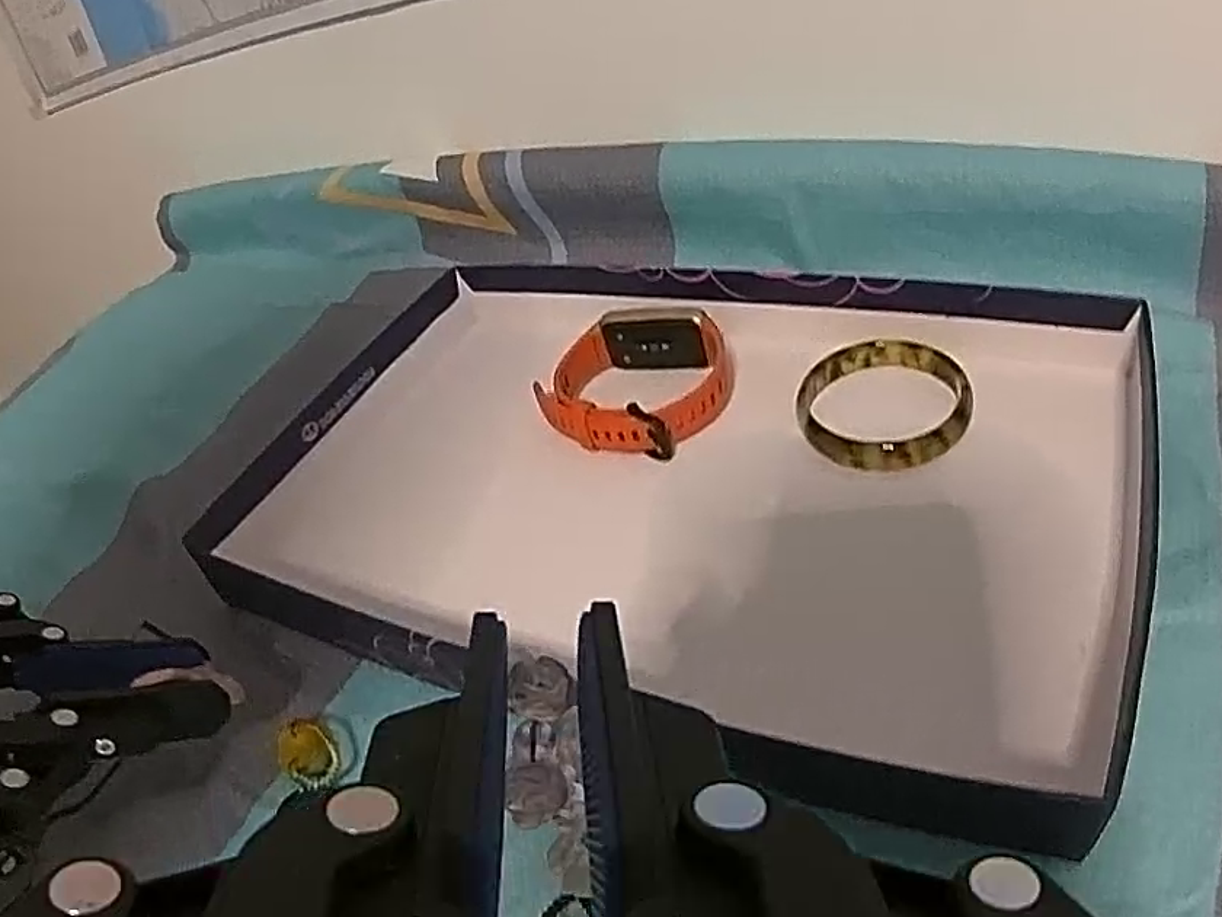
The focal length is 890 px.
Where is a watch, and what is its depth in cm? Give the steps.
Location: (621, 341)
Endpoints: (581, 444), (709, 317)
Apparent span = √((709 − 581)² + (444 − 317)²) = 180 px
Physical span ≈ 6.9 cm
Distance = focal length × physical span / apparent span = 890 × 6.9 / 180 = 34.1 cm
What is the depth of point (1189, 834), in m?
0.149
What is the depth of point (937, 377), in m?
0.297
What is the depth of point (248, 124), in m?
0.584
